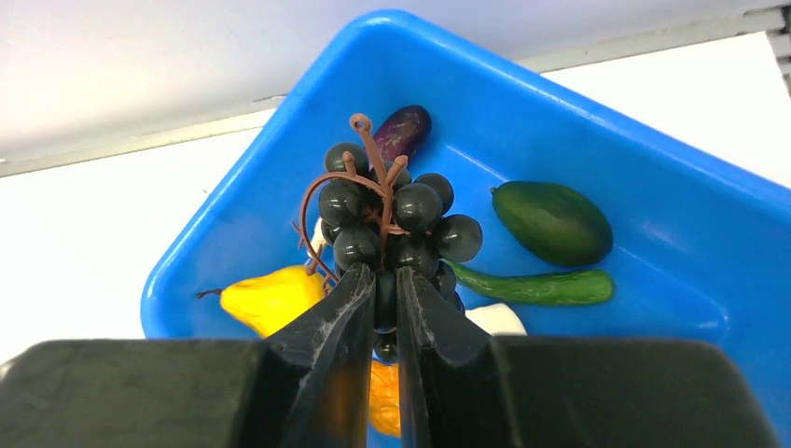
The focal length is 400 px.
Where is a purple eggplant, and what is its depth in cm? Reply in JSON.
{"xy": [402, 134], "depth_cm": 36.5}
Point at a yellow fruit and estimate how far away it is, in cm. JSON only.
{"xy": [268, 299], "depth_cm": 32.9}
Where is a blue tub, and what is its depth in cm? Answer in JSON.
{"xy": [699, 261], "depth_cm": 28.8}
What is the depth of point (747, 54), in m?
0.36
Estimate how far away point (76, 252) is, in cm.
48.2
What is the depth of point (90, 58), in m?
0.41
